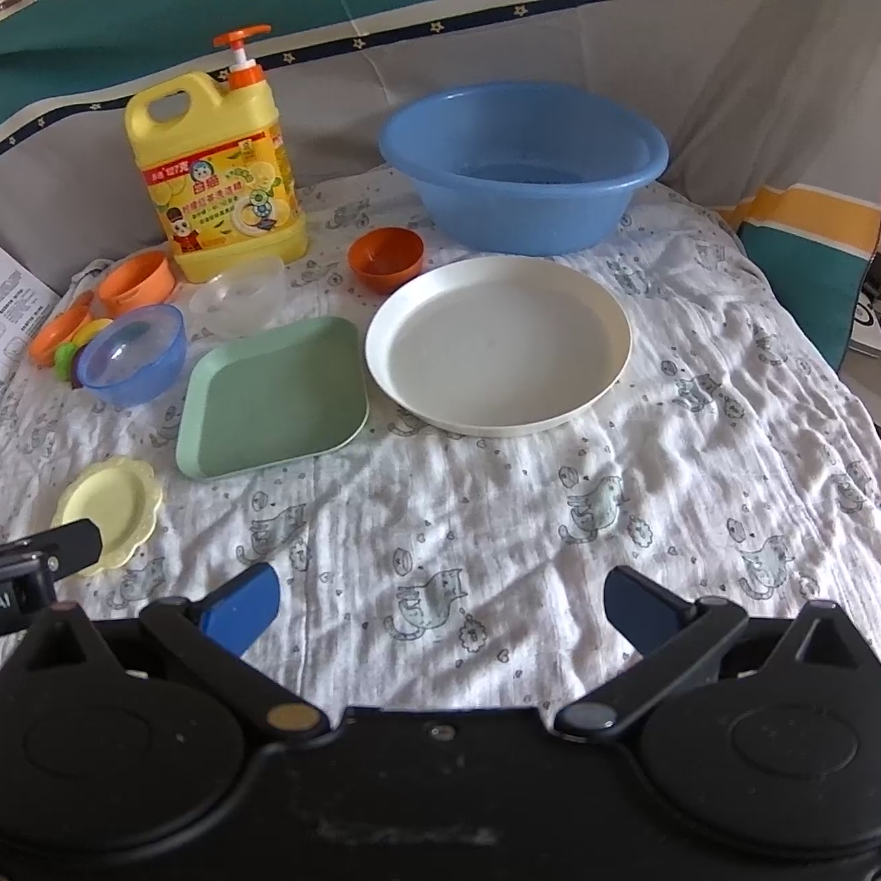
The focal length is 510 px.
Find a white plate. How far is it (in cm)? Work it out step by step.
Location: (499, 345)
Opposite edges: (364, 346), (631, 346)
Size in pixels = 631 - 364 = 267 px
Actual size ≈ 19.0 cm
Depth = focal length × actual size / size in pixels = 510 × 19.0 / 267 = 36.3 cm
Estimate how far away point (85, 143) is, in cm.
45.6
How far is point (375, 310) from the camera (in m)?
0.41
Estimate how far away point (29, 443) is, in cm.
37.6
